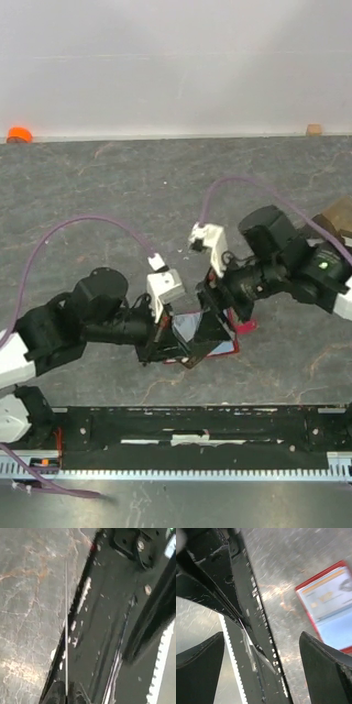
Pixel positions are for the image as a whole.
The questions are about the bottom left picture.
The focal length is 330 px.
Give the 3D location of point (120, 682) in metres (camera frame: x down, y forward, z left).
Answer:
(0.073, 0.359, -0.035)

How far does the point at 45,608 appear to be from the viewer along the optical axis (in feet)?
1.12

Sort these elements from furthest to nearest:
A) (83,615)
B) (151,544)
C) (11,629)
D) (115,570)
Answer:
(151,544), (115,570), (83,615), (11,629)

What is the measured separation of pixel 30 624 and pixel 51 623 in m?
0.02

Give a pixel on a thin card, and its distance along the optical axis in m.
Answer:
(66, 631), 0.344 m

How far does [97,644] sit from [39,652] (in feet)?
0.22

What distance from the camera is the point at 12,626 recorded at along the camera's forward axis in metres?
0.32

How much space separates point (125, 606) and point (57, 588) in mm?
87

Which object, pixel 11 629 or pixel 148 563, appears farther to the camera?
pixel 148 563

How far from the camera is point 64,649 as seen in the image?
1.114 feet

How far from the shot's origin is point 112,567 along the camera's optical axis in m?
0.40

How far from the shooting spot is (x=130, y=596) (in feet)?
1.30

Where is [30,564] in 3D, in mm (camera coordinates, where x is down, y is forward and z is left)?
(-53, 346, 60)

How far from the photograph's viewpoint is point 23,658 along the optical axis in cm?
31.5

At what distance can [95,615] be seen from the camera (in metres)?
0.37

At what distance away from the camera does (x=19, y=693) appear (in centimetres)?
30.4

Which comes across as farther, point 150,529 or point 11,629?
point 150,529

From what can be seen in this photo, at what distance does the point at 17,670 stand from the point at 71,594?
0.10m
